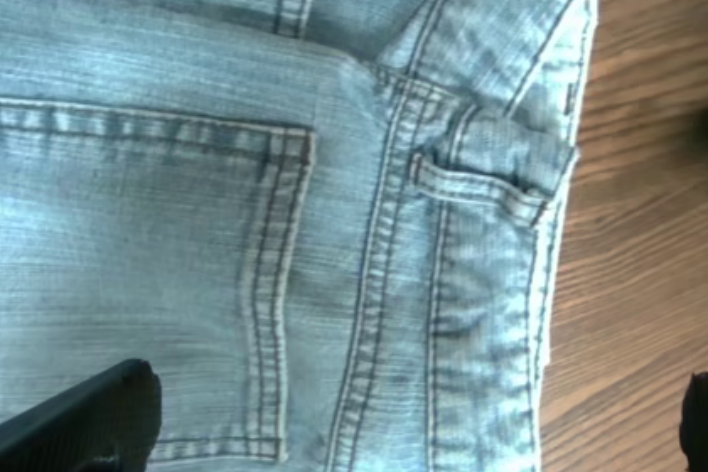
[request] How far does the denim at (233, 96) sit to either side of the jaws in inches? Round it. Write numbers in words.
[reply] left: three inches
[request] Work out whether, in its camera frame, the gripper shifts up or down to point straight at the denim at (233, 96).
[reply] up
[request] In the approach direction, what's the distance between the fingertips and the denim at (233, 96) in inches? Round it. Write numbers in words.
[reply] five inches
